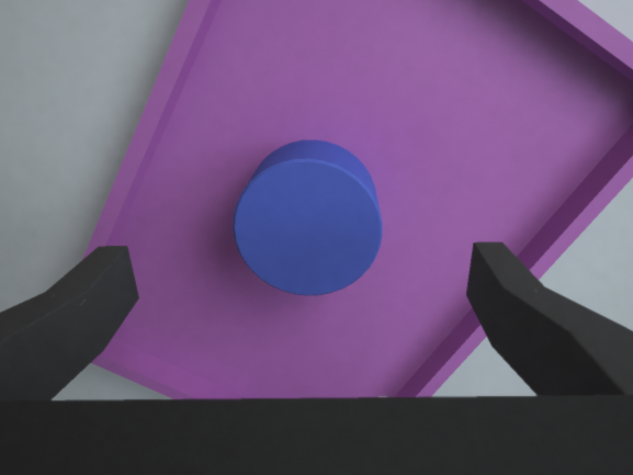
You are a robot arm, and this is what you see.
depth of the tray @ (437, 139): 18.9 cm.
the point at (445, 250) depth value: 21.0 cm.
3D dist the cylinder @ (308, 218) to the tray @ (437, 139): 6.6 cm.
